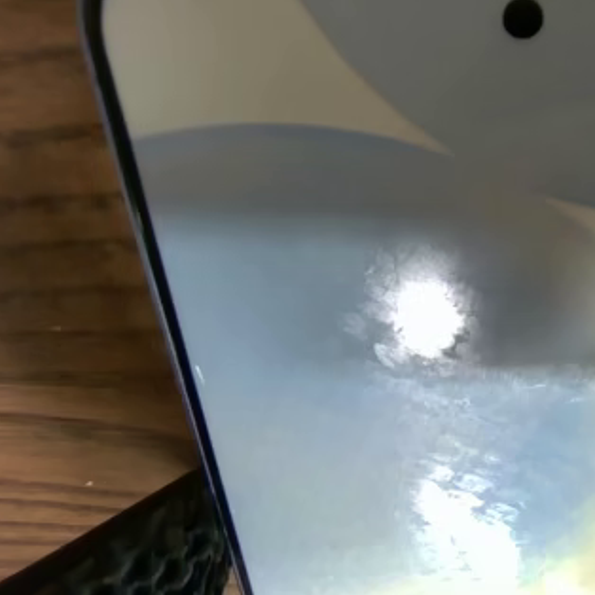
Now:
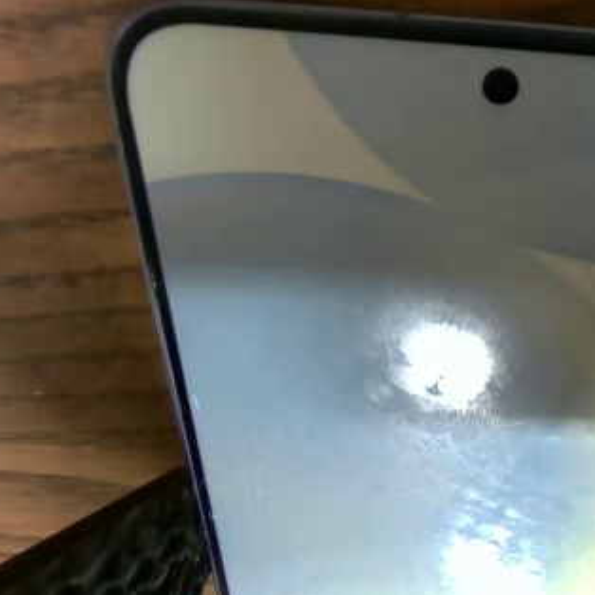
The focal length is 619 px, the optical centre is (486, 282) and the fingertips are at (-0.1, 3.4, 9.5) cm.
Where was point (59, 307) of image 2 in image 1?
[86, 234]
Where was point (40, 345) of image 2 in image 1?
[60, 276]
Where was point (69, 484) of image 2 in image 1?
[86, 428]
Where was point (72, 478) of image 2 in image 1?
[91, 422]
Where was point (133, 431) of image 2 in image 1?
[160, 373]
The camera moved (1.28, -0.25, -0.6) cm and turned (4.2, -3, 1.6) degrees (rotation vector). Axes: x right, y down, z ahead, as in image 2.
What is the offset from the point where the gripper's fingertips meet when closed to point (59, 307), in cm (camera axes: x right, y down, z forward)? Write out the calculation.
Match in image 1: (86, 234)
Lens distortion: small
With the camera's turn undone = (86, 234) rotated by (-4.2, 3, -1.6) degrees = (131, 291)
Shift in x = 131 - 59 = 72 px
Pixels from centre = 131 - 486 = -355 px
Depth = (focal length * move right - pixels from centre * move ahead) / shift = (619 * 1.28 - (-355) * (-0.6)) / 72 = (792.32 - 213) / 72 = 579.32 / 72 = 8.0 cm
Right of the camera = (x - centre x) * depth / focal length = (59 - 486) * 8.0 / 619 = -5.5 cm
Down from the camera = (y - centre y) * depth / focal length = (307 - 282) * 8.0 / 619 = 0.3 cm
Offset = (right, down, depth) - fingertips = (-5.5, 0.3, 8.0) - (-0.1, 3.4, 9.5) = (-5.4, -3.1, -1.5) cm
Would closing now pinch that exact spot? no
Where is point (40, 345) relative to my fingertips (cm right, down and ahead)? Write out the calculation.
Match in image 1: (60, 276)
Lens distortion: small
With the camera's turn undone = (60, 276) rotated by (-4.2, 3, -1.6) degrees = (106, 332)
Shift in x = 106 - 40 = 66 px
Pixels from centre = 106 - 486 = -380 px
Depth = (focal length * move right - pixels from centre * move ahead) / shift = (619 * 1.28 - (-380) * (-0.6)) / 66 = (792.32 - 228) / 66 = 564.32 / 66 = 8.6 cm
Right of the camera = (x - centre x) * depth / focal length = (40 - 486) * 8.6 / 619 = -6.2 cm
Down from the camera = (y - centre y) * depth / focal length = (345 - 282) * 8.6 / 619 = 0.9 cm
Offset = (right, down, depth) - fingertips = (-6.2, 0.9, 8.6) - (-0.1, 3.4, 9.5) = (-6.1, -2.5, -0.9) cm
Would closing now pinch that exact spot? no
